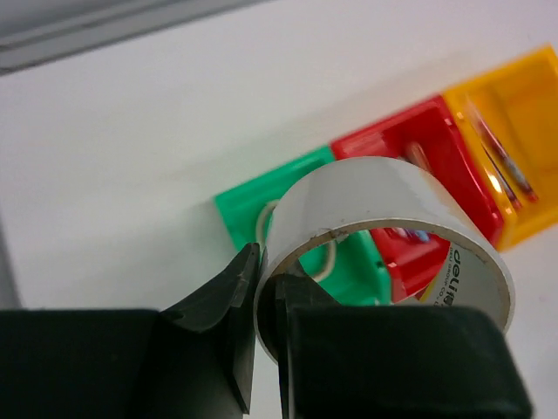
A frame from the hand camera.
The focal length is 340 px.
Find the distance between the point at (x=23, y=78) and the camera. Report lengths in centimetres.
38.9 cm from the camera.
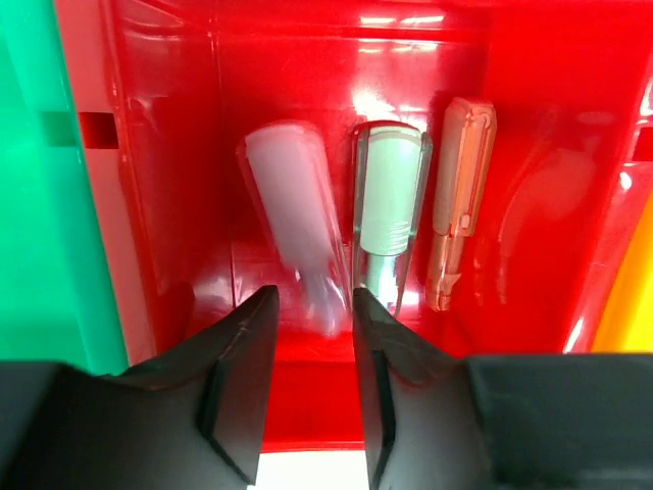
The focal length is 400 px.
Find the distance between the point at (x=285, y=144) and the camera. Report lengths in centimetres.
11.5 cm from the camera.
